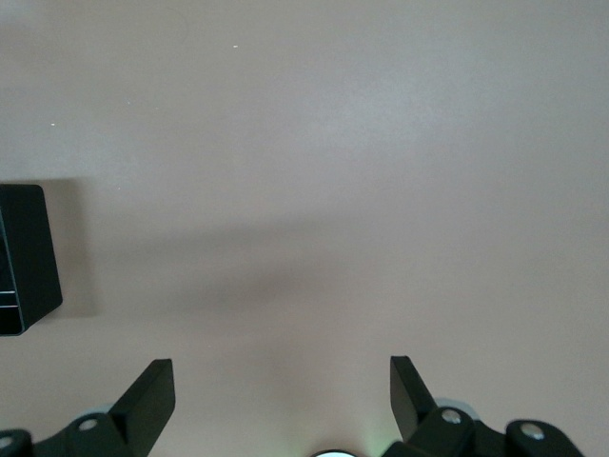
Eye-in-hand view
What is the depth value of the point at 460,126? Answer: ~57.5 cm
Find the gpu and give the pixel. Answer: no gpu in this image
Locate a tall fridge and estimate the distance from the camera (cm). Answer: not in view
